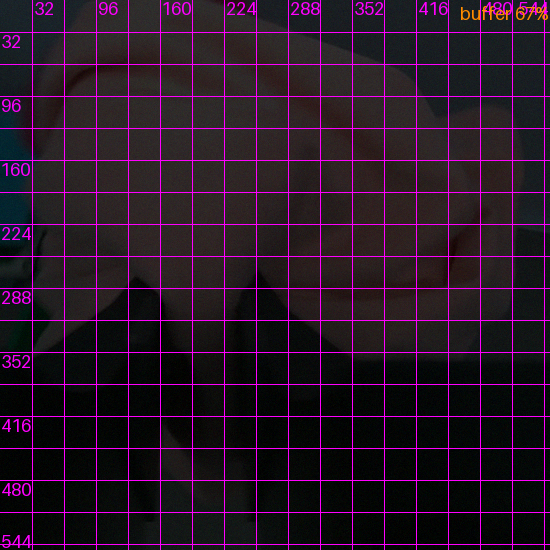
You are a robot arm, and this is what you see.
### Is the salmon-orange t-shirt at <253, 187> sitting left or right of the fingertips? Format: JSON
{"result": "right"}

